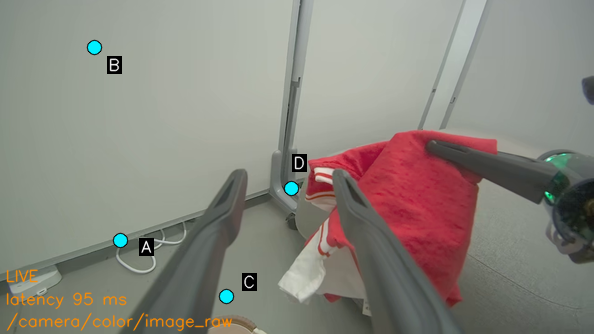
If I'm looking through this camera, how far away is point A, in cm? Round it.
60 centimeters

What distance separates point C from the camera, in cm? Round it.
57 centimeters

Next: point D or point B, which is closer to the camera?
point B

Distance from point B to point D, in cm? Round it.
71 centimeters

